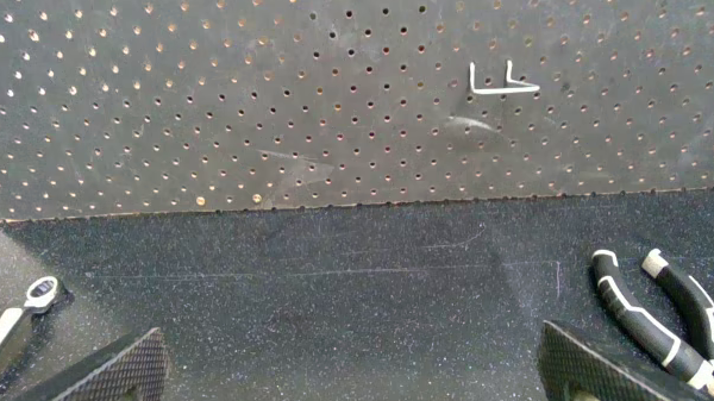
**Question:** Is the spot at (518, 351) more remote from the camera than the spot at (649, 74)? Reply YES or NO.
**Answer:** NO

**Question:** From where the camera sits, does the spot at (82, 378) lie nearer than the spot at (658, 320)? Reply YES or NO.
**Answer:** YES

**Question:** Find the distance between the spot at (518, 351) and the spot at (220, 250). Measure in inches.
**Answer:** 8.9

**Question:** More than 20 inches between the camera and the spot at (82, 306)? Reply YES or NO.
**Answer:** NO

**Question:** Is the spot at (636, 13) in excess of 19 inches from the lens? Reply YES or NO.
**Answer:** NO

**Question:** Using depth, how far is the spot at (658, 320) from the spot at (82, 378)? Measure in inches.
**Answer:** 11.8

**Question:** What's the depth of the spot at (220, 250) in this frame? Measure in inches.
**Answer:** 12.2

**Question:** Can you estimate how far the spot at (636, 13) is from the spot at (649, 74)? Measure in inches.
**Answer:** 1.9

